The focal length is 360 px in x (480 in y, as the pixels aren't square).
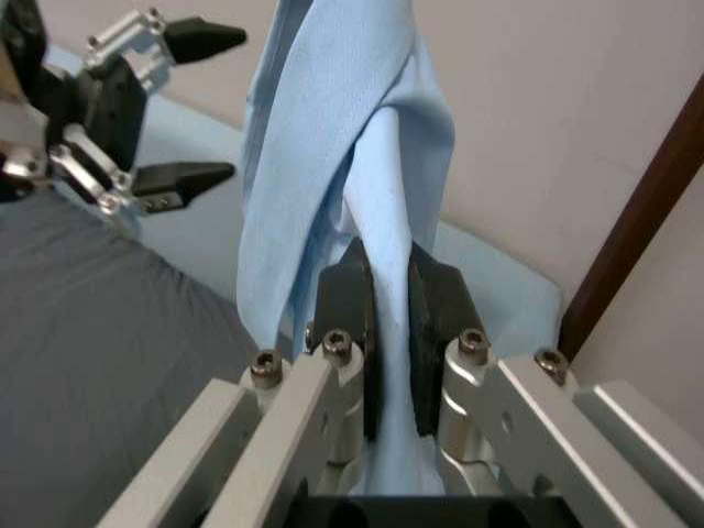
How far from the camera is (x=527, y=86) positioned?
1.928 ft

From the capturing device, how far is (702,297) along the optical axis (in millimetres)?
607

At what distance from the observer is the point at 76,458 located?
780 mm

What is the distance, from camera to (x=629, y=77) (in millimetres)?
527

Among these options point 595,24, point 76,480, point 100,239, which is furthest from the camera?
point 100,239

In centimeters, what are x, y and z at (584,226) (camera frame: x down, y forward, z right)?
(-5.4, 63.1, 42.0)

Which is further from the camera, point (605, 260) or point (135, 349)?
point (135, 349)

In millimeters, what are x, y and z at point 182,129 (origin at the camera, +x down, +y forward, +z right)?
(-272, 939, -442)

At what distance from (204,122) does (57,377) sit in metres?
0.609

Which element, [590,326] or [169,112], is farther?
[169,112]

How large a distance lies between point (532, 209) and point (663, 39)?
249 millimetres

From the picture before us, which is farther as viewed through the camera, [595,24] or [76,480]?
[76,480]

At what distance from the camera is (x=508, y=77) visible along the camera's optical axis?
59.4 centimetres

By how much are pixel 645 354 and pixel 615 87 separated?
39.8 centimetres

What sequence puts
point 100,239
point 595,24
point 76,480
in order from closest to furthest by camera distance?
point 595,24 < point 76,480 < point 100,239

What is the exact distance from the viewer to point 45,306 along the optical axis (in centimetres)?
101.6

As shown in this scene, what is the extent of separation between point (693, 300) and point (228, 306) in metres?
1.091

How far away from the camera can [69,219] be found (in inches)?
49.77

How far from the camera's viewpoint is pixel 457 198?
71.2 centimetres

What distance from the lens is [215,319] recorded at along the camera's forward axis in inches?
42.27

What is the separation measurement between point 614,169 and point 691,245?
0.156m

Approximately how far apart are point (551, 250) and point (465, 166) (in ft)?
0.656

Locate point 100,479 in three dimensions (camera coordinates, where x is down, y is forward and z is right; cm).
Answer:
(34.3, 75.9, -53.5)
